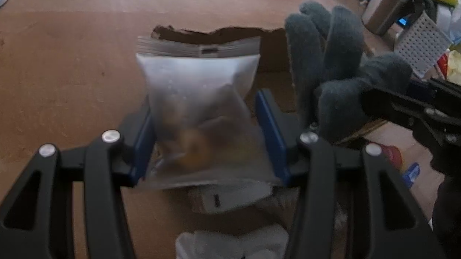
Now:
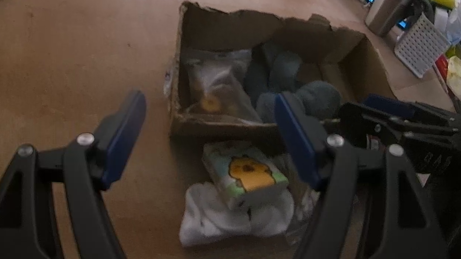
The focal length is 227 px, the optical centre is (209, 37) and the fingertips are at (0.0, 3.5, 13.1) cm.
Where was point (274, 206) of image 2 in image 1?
[268, 249]
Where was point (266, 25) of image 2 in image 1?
[251, 39]
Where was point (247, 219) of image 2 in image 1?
out of view
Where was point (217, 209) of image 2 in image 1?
[209, 258]
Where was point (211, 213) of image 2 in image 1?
out of view
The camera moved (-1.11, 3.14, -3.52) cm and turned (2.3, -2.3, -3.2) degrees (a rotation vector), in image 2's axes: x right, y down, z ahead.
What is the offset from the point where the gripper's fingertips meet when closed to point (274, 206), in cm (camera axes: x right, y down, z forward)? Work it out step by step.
Same point in image 1: (268, 249)
Lens distortion: too large to triangulate
Depth by eye: about 13.7 cm
Right of the camera: about 5.2 cm
Down from the camera: about 13.5 cm
From the fingertips = (right, down, depth) - fingertips = (5.2, 13.5, 13.7) - (0.0, 3.5, 13.1) = (5.2, 10.0, 0.6) cm
Would the fingertips close on that exact spot? no
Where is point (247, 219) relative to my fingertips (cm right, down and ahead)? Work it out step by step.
Same point in image 1: out of view, so can't triangulate
Depth by eye: about 12.8 cm
Right of the camera: about 2.9 cm
Down from the camera: about 13.9 cm
From the fingertips = (right, down, depth) - fingertips = (2.9, 13.9, 12.8) - (0.0, 3.5, 13.1) = (2.9, 10.4, -0.3) cm
Would the fingertips close on that exact spot? no
